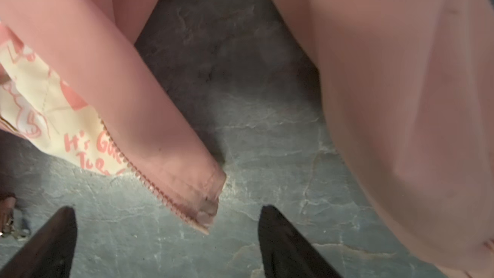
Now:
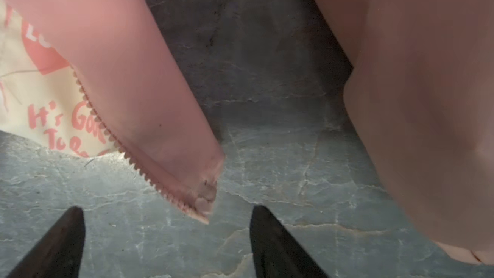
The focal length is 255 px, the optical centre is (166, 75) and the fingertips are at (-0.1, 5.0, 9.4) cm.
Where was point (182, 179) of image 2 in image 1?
[184, 195]
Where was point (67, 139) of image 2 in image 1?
[94, 160]
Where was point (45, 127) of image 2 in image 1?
[77, 150]
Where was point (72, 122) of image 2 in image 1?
[97, 146]
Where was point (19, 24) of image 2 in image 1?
[57, 74]
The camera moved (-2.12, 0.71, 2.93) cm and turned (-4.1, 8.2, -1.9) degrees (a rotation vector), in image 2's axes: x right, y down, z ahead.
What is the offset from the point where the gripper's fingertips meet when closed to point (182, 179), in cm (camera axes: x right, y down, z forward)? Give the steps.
Same point in image 1: (184, 195)
Lens distortion: small
Corrected for the turn = (184, 195) rotated by (4.1, -8.2, 1.9) degrees = (144, 173)
Shift in x = 144 - 182 = -38 px
Pixels from centre = 144 - 166 = -22 px
Depth = (focal length * move right - pixels from centre * move ahead) / shift = (255 * (-2.12) - (-22) * 2.93) / (-38) = (-540.6 - (-64.46)) / (-38) = -476.14 / (-38) = 12.5 cm
Right of the camera ~ 0.8 cm
Down from the camera ~ 4.8 cm
Offset = (right, down, depth) - fingertips = (0.8, 4.8, 12.5) - (-0.1, 5.0, 9.4) = (0.9, -0.2, 3.1) cm
Between the fingers? no
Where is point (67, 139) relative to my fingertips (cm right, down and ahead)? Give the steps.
Same point in image 1: (94, 160)
Lens distortion: small
Corrected for the turn = (94, 160) rotated by (4.1, -8.2, 1.9) degrees = (52, 141)
Shift in x = 52 - 67 = -15 px
Pixels from centre = 52 - 166 = -114 px
Depth = (focal length * move right - pixels from centre * move ahead) / shift = (255 * (-2.12) - (-114) * 2.93) / (-15) = (-540.6 - (-334.02)) / (-15) = -206.58 / (-15) = 13.8 cm
Right of the camera ~ -5.4 cm
Down from the camera ~ 3.3 cm
Offset = (right, down, depth) - fingertips = (-5.4, 3.3, 13.8) - (-0.1, 5.0, 9.4) = (-5.3, -1.7, 4.4) cm
Between the fingers? no
